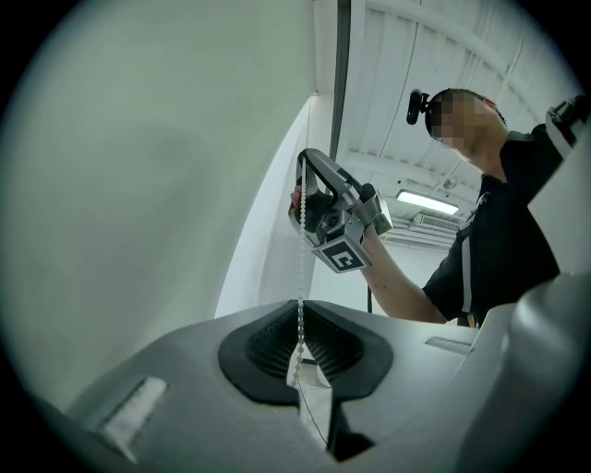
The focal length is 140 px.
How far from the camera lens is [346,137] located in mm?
1242

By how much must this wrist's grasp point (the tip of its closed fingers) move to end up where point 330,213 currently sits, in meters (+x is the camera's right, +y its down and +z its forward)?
(0.042, -0.081, 0.090)

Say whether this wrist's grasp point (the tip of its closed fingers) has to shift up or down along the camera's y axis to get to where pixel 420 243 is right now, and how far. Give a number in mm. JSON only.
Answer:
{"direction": "down", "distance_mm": 175}

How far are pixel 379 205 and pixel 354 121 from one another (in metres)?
1.64

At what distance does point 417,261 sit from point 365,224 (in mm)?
3351

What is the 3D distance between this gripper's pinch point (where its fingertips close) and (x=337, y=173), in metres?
0.16

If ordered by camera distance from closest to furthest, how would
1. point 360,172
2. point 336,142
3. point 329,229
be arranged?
point 329,229 → point 336,142 → point 360,172

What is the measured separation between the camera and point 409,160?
138.4 cm

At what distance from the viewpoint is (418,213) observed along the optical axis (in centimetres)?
206.0

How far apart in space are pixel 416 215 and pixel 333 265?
9.581 ft

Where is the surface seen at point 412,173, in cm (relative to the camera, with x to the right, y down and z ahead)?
(146.5, -75.4, 138.0)

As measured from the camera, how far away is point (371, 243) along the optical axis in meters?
0.20

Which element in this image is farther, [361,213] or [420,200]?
[420,200]

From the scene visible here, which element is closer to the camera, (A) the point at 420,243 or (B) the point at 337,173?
(B) the point at 337,173

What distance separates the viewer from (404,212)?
7.256 ft

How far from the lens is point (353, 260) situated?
0.17m

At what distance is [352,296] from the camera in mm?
2361

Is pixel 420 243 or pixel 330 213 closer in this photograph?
pixel 330 213

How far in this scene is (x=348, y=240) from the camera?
0.16 metres

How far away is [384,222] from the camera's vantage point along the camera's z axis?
207 mm

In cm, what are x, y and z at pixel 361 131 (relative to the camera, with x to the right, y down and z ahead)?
(74.0, -115.1, 129.3)

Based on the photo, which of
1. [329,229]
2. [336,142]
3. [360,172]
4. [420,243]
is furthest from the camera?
[420,243]

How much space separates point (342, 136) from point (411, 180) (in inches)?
50.07

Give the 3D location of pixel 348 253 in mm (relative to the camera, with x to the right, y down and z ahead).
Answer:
(66, 26, 168)

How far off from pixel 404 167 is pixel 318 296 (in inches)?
96.81

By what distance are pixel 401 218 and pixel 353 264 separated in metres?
2.95
